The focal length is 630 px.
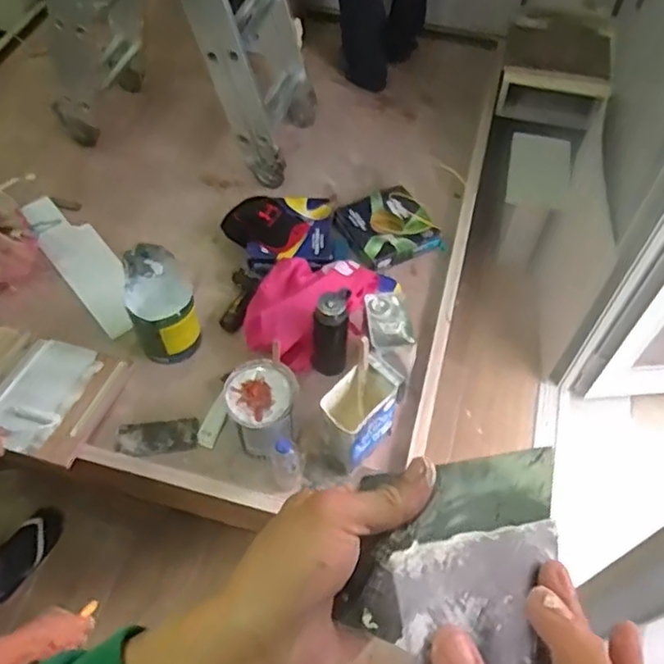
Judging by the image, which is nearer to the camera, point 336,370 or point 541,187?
point 336,370

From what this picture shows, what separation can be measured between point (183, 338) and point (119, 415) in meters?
0.239

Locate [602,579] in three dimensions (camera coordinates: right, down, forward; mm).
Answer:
(486, 444, 1129)

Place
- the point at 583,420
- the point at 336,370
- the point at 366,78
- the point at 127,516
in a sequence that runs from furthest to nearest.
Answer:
1. the point at 366,78
2. the point at 583,420
3. the point at 127,516
4. the point at 336,370

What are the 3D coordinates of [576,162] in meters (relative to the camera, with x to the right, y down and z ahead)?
(0.819, -0.567, 2.106)

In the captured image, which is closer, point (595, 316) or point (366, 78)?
point (595, 316)

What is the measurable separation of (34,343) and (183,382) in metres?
0.400

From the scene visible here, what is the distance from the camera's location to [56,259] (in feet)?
5.665

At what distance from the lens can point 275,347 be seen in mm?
1410

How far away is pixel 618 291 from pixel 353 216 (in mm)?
743

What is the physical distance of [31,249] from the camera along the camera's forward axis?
1.742m

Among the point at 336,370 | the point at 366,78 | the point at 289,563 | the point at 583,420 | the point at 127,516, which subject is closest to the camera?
the point at 289,563

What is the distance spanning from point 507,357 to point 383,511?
1.844 meters

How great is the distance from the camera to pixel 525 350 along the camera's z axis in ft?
6.811

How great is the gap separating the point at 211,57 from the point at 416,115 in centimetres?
82.5

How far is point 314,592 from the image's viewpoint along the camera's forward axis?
0.901 ft

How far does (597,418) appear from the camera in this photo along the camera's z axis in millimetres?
2000

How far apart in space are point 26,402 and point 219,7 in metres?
1.080

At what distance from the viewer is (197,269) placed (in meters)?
1.836

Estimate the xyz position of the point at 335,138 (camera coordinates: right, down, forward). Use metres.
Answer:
(0.013, -0.664, 2.163)

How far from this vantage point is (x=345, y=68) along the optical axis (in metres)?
2.246

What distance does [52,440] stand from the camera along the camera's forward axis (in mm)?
1408

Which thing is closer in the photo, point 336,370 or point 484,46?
point 336,370
